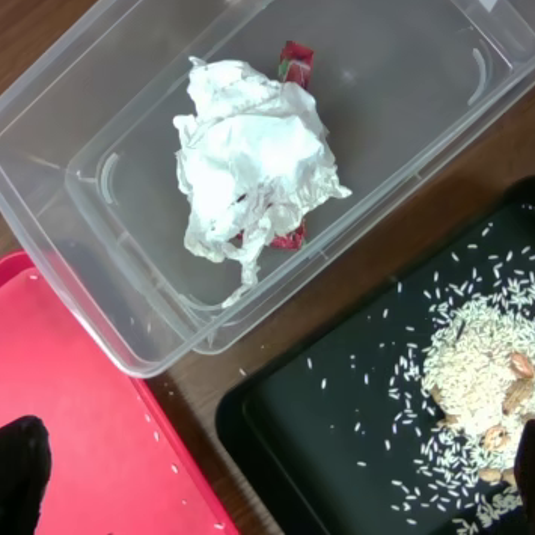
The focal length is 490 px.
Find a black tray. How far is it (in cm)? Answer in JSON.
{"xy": [294, 445], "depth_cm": 35.0}
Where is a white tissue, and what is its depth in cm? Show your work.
Pixel: (258, 168)
Opposite edges: (184, 192), (324, 137)
Size in pixels = sqrt((324 - 184)^2 + (192 - 137)^2) = 150 px
Physical size: about 9.9 cm
Depth = focal length * physical size / size in pixels = 490 * 9.9 / 150 = 32.3 cm
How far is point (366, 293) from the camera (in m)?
0.346
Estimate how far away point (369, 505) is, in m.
0.340
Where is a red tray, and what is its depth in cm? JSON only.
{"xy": [0, 360], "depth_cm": 38.7}
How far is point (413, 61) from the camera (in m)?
0.346
